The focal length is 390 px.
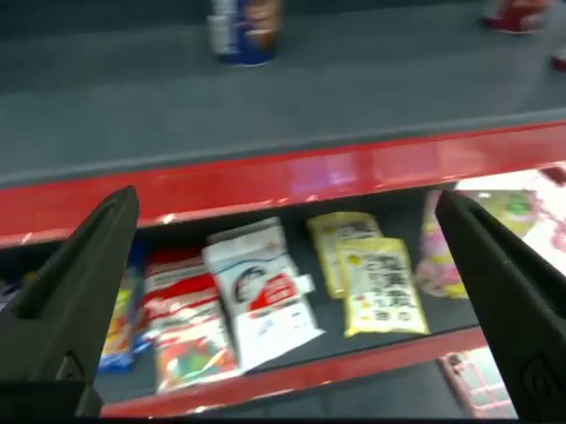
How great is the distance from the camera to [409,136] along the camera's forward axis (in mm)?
319

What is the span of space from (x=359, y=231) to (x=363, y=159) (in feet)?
1.585

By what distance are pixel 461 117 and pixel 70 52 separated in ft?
1.389

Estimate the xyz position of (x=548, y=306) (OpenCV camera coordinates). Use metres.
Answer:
(0.057, 0.020, 0.086)

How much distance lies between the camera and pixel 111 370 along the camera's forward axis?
0.565 m

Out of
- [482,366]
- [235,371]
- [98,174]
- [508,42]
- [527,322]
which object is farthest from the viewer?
[482,366]

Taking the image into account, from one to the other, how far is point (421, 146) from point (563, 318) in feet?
0.825

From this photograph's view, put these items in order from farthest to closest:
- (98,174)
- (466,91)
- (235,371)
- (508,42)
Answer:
(235,371) → (508,42) → (466,91) → (98,174)

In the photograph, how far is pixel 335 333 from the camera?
64.4cm

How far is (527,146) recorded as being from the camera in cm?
34.1

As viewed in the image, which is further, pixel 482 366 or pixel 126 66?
pixel 482 366

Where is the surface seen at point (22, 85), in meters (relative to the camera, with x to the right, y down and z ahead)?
(-0.263, -0.128, 0.378)

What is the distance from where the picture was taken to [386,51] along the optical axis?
443mm

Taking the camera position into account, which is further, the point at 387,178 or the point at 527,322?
the point at 387,178

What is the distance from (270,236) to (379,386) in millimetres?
534

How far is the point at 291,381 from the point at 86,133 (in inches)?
19.20

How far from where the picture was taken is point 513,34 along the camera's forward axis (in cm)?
48.5

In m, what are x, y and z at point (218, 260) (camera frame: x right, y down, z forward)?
(-0.111, 0.085, 0.664)

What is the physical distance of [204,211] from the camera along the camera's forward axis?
0.968ft

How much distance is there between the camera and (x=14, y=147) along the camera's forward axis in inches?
11.60

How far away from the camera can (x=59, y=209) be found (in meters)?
0.271

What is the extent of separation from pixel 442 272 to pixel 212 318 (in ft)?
1.280

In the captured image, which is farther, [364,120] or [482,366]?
[482,366]
